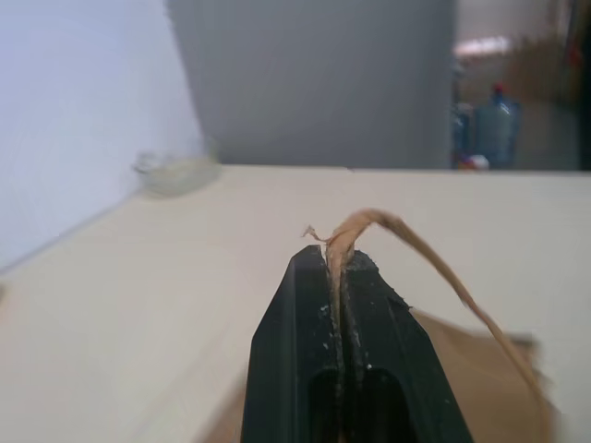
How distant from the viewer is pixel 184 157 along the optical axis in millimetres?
728

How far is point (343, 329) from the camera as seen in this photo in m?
0.07

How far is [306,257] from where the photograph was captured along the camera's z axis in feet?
0.27

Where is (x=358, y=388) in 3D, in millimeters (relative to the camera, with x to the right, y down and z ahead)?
(10, 27, 60)

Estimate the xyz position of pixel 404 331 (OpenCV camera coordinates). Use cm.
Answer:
(1.9, 1.9, 6.4)

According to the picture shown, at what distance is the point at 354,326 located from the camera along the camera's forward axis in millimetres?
64

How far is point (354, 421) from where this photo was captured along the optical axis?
62mm

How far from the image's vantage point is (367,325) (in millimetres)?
64

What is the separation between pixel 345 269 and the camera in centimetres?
7.7

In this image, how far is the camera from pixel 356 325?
0.210 ft

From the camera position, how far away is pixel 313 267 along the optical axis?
7.9cm
